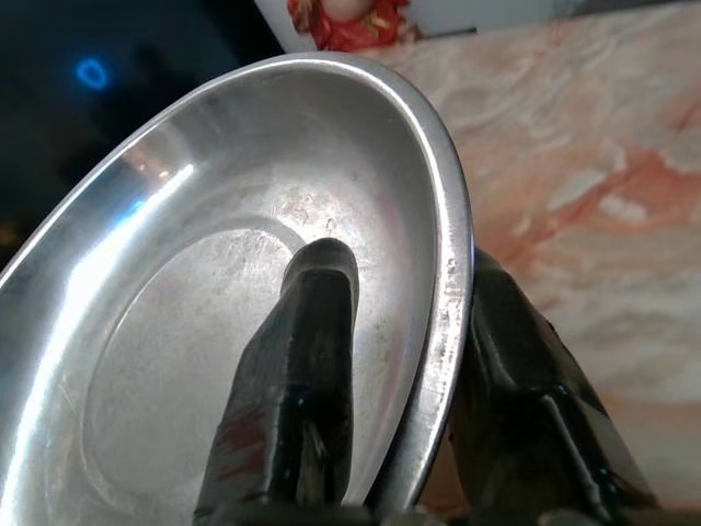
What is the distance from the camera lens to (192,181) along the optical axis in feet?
0.628

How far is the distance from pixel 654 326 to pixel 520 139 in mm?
167

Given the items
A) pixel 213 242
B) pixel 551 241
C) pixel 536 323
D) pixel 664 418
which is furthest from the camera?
pixel 551 241

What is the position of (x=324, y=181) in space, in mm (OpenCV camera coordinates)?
(-9, -26, 150)

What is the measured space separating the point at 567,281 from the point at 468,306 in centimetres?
14.5

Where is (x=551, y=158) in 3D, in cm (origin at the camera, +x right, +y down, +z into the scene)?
(11.8, -5.9, 25.9)

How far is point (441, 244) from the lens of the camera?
0.259ft

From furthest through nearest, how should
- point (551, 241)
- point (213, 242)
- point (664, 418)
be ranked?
point (551, 241) → point (213, 242) → point (664, 418)

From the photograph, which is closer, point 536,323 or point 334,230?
point 536,323

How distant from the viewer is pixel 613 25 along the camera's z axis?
1.103 feet

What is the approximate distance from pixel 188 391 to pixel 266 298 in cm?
3.8

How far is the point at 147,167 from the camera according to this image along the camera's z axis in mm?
194

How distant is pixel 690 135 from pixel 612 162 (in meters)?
0.034

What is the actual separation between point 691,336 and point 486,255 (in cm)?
10.8

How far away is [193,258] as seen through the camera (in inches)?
6.93

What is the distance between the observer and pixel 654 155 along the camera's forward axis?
0.218 m

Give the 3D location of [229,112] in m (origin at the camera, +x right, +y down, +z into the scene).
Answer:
(-0.047, -0.057, 0.171)

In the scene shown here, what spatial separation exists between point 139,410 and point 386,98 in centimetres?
12.6

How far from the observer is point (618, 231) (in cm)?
19.8

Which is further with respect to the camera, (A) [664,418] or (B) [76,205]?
(B) [76,205]

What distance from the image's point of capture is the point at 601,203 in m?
0.214

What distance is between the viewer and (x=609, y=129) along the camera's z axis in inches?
9.80
